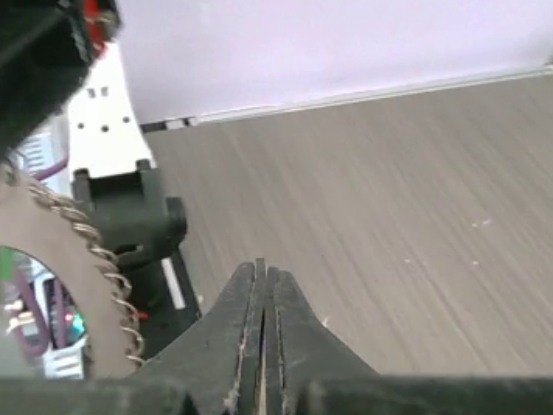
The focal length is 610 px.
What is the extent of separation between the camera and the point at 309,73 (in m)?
0.865

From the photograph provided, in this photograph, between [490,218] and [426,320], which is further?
[490,218]

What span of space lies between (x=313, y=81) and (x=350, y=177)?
22.5 cm

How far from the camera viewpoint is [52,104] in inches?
7.35

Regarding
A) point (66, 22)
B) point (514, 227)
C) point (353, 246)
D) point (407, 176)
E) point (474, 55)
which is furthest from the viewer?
point (474, 55)

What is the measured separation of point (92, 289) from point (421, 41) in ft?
2.571

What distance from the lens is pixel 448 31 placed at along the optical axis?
899 millimetres

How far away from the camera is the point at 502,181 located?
0.729m

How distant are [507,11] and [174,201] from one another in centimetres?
66.8

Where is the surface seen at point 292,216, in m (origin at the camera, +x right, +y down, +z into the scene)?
(0.017, 0.010, 0.656)

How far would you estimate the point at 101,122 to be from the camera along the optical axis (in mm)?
470

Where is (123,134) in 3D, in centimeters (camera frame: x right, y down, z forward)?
(-11.8, -5.7, 47.1)

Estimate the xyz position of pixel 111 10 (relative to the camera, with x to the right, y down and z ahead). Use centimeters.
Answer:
(-5.3, -6.3, 19.5)

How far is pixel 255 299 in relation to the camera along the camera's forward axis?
0.118 metres

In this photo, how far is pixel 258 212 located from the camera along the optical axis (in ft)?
2.156

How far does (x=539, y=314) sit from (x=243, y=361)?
0.571 metres

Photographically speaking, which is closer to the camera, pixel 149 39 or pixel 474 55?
pixel 149 39

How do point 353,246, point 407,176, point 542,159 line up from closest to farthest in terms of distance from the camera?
1. point 353,246
2. point 407,176
3. point 542,159

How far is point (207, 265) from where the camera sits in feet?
1.962

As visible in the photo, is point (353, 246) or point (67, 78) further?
point (353, 246)

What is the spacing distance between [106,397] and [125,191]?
1.452 feet

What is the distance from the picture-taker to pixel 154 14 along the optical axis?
721 mm

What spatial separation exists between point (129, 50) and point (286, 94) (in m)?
0.237
